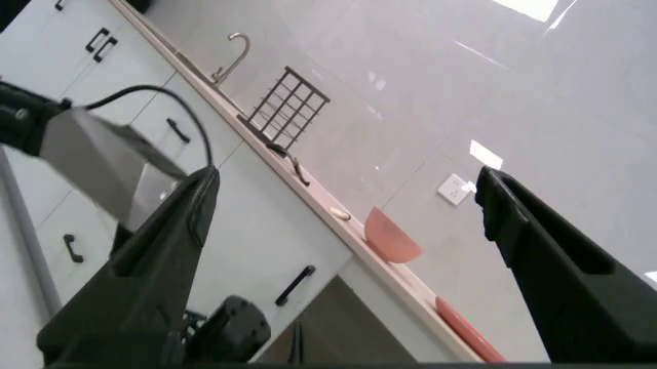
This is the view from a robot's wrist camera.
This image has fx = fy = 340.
Depth to the spot at x=261, y=24, please. Roughly is fine. Write numbers in words. One hundred eighty centimetres.
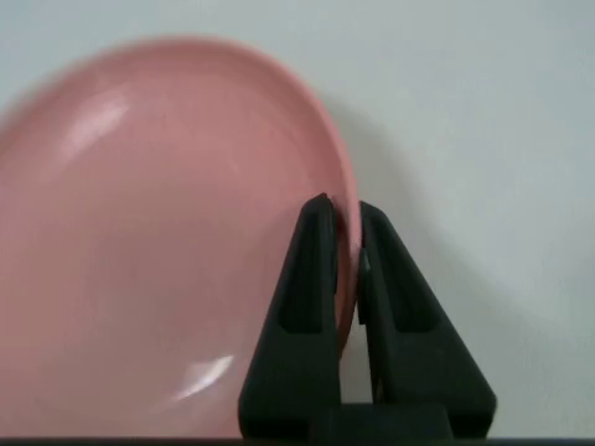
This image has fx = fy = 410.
Depth to the spot at x=572, y=141, please. Roughly is fine. Write numbers in words. Fifteen centimetres.
